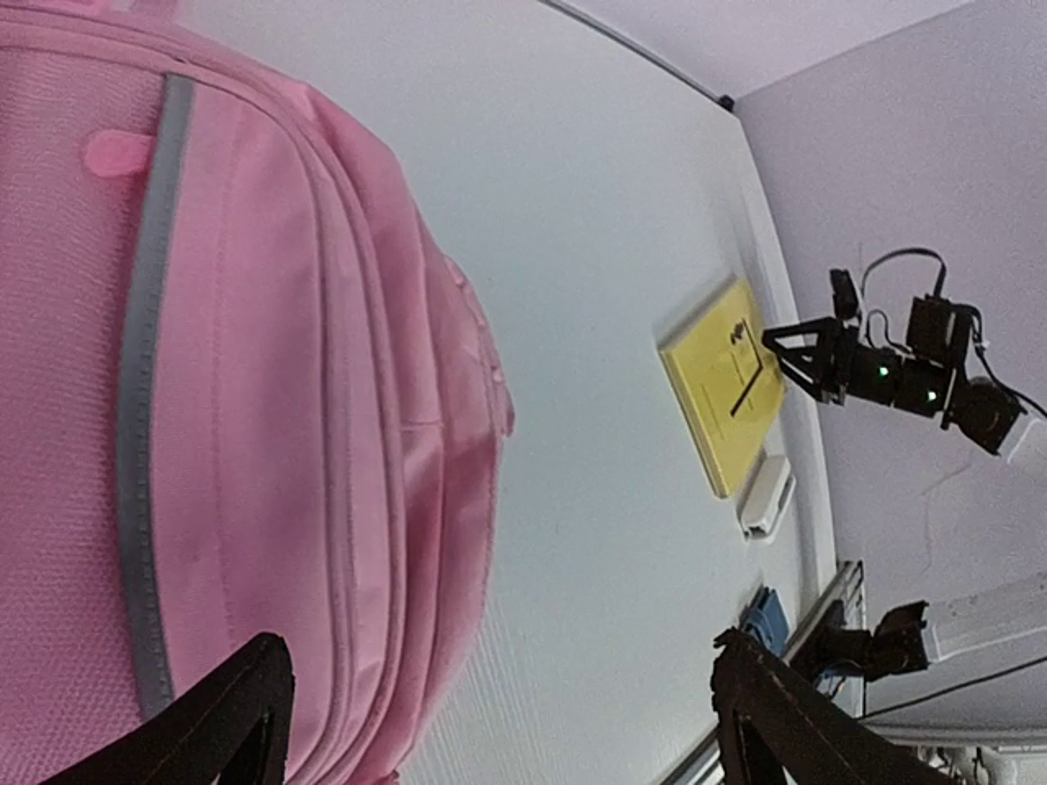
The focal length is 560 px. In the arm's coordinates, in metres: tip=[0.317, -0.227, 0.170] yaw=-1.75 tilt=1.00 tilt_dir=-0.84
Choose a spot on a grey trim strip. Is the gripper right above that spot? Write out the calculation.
Grey trim strip: pixel (144, 411)
Where the gripper would land: (325, 612)
Gap right in the image ≈ -0.057 m
Gap up in the image ≈ 0.053 m
Image right, in the arm's axes = (cos(yaw), sin(yaw)) = (cos(-1.75), sin(-1.75)) = (-0.178, -0.984)
Image up, in the arm's axes = (-sin(yaw), cos(yaw)) = (0.984, -0.178)
Move = gap right × image right + gap up × image up = -0.057 × (-0.178, -0.984) + 0.053 × (0.984, -0.178) = (0.062, 0.047) m
Target = tip + move = (0.317, -0.227) + (0.062, 0.047) = (0.379, -0.180) m
Distance to move = √(0.062² + 0.047²) = 0.078 m
Lined up (within 0.02 m)? 0.078 ≥ 0.02, so no
